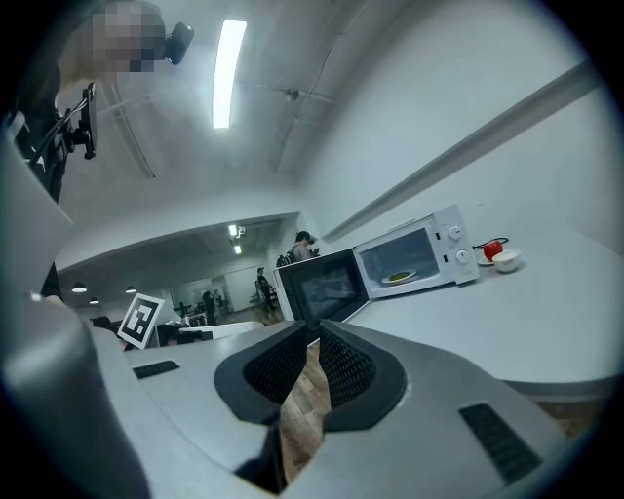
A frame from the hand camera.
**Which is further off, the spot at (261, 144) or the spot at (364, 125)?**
The spot at (261, 144), I'd say.

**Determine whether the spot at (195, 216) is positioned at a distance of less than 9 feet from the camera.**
Yes

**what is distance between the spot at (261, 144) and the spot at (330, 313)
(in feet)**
Somewhere around 9 feet.

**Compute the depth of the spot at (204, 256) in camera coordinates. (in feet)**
It's 13 feet away.

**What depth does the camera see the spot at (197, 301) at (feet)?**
That's 12 feet.

